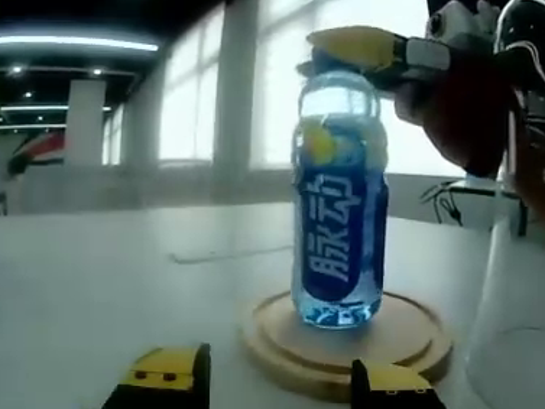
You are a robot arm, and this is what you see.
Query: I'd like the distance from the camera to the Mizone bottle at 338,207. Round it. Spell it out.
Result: nineteen centimetres
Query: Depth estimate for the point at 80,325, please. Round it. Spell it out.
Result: twenty-two centimetres
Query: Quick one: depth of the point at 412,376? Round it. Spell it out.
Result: nine centimetres
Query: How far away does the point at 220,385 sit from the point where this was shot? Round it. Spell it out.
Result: seventeen centimetres
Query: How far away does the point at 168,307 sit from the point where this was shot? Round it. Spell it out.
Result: twenty-nine centimetres
